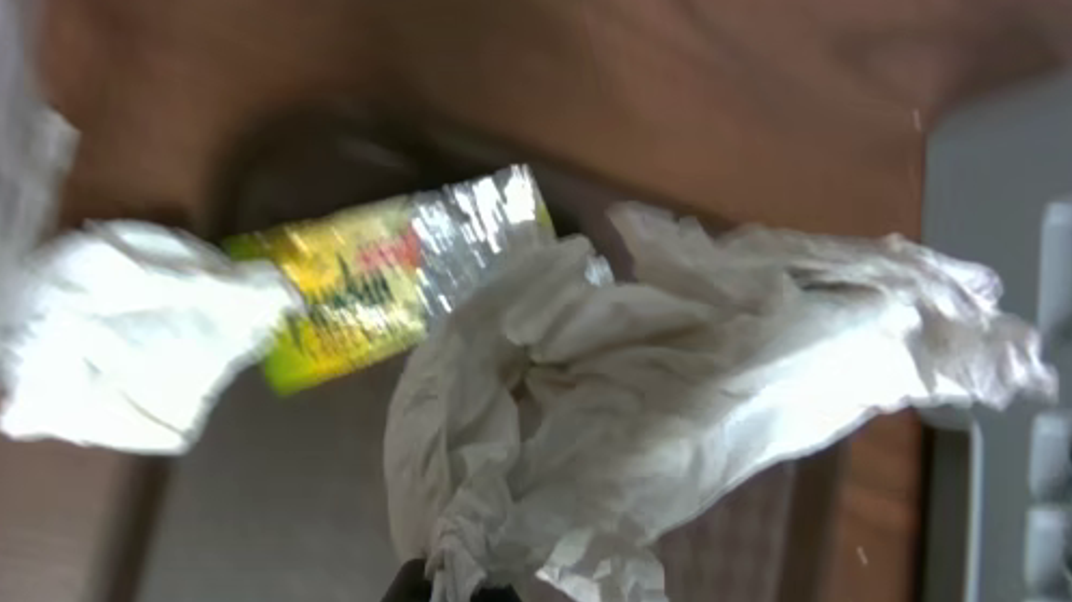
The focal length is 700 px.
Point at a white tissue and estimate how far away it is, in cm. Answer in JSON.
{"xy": [147, 318], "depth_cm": 22.1}
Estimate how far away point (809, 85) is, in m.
0.347
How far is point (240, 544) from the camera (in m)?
0.255
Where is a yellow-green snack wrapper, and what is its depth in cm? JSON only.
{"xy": [387, 262], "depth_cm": 25.9}
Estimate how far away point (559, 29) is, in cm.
30.6
